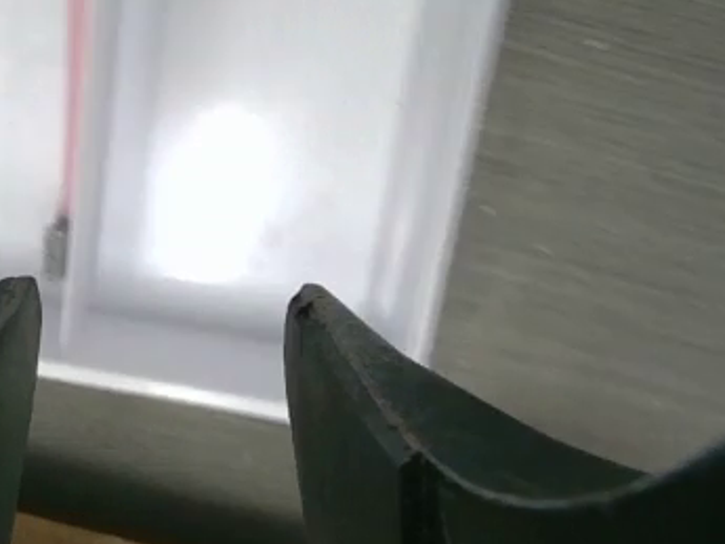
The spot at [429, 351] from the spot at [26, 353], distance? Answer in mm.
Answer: Estimated: 189 mm.
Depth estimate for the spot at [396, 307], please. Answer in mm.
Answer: Estimated at 298 mm.
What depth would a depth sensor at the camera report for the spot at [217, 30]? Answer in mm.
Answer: 264 mm.
